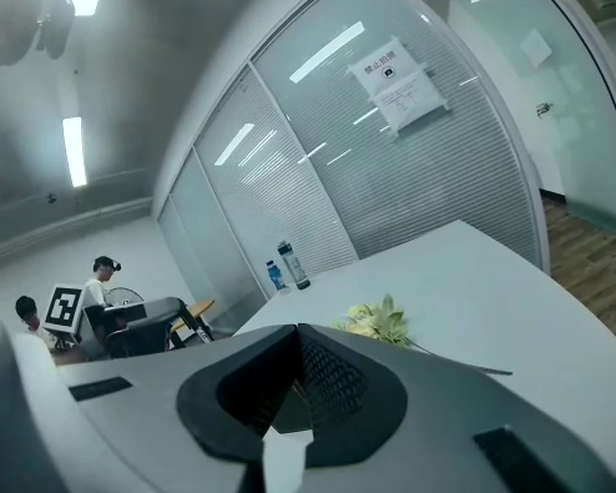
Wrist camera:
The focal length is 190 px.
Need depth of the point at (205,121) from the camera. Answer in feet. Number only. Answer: 5.0
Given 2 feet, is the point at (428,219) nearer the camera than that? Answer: no
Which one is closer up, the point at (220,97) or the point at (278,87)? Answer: point at (278,87)
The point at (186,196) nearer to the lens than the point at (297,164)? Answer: no
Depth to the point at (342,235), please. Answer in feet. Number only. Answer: 4.1
